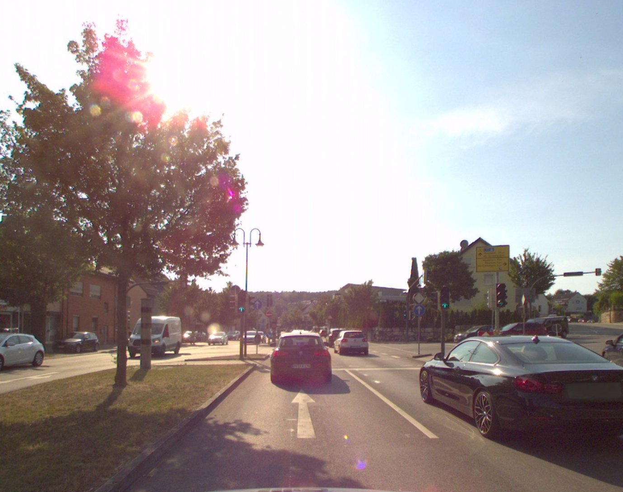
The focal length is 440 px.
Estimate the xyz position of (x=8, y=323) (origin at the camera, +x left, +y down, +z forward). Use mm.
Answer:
(21283, 5243, 28953)

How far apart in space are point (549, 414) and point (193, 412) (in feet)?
17.0

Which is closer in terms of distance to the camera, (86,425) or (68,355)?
(86,425)

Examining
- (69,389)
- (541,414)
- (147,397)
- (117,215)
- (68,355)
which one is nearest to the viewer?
(541,414)

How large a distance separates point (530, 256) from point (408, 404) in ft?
163

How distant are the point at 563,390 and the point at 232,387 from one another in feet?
25.4

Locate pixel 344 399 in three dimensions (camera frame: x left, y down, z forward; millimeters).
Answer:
(-690, 3246, 9037)

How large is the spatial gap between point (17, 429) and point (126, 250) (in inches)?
211

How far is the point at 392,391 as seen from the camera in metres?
10.2

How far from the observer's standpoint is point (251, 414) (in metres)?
7.48

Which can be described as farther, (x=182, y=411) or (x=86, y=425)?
(x=182, y=411)

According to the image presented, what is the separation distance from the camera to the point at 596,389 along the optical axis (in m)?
5.00

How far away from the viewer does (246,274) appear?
23.7 m

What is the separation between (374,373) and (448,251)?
3637cm

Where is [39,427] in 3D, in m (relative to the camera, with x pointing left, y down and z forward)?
(4.11, 2.66, 6.00)

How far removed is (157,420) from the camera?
6245mm

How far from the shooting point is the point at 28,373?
1535 centimetres

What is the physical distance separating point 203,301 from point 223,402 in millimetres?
61846

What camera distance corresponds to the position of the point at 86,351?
30754 mm

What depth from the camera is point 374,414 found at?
24.4ft

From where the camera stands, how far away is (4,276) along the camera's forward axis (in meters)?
24.6

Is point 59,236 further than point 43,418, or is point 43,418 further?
point 59,236

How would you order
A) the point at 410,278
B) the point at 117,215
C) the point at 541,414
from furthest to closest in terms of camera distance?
1. the point at 410,278
2. the point at 117,215
3. the point at 541,414
